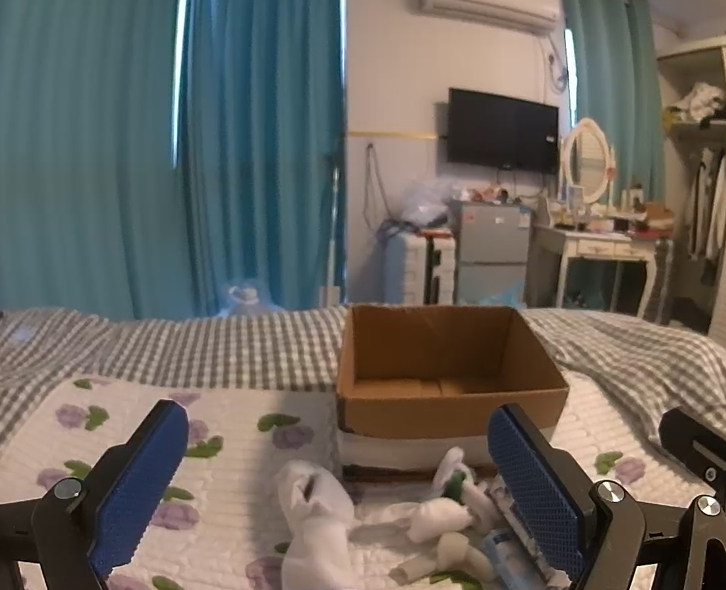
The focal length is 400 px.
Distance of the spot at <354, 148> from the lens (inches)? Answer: 83.4 inches.
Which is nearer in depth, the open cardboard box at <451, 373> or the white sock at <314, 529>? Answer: The white sock.
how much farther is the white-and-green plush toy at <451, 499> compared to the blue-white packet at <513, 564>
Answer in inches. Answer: 2.7 inches.
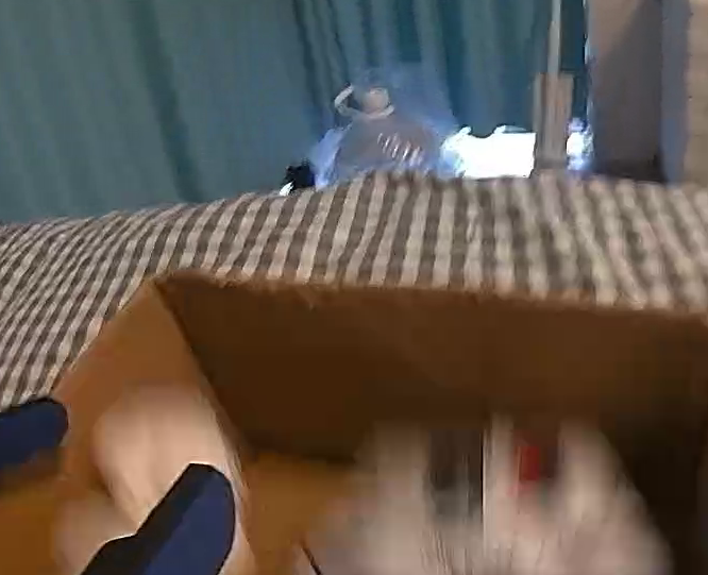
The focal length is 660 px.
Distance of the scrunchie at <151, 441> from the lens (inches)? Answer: 9.9 inches.
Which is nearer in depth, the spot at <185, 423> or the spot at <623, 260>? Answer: The spot at <185, 423>.
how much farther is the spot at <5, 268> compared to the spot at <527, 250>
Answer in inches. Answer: 7.1 inches.
